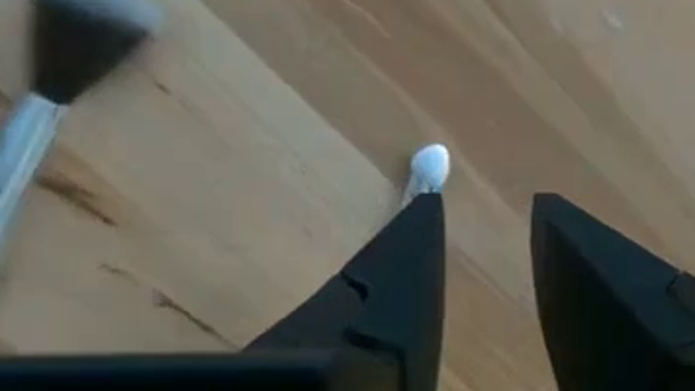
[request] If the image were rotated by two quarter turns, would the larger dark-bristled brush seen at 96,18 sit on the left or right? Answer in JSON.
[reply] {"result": "right"}
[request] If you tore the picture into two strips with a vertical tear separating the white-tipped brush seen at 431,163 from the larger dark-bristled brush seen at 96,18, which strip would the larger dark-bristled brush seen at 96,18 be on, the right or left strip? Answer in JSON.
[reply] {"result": "left"}
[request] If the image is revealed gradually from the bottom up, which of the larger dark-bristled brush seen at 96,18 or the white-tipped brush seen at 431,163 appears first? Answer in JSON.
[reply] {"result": "the white-tipped brush"}
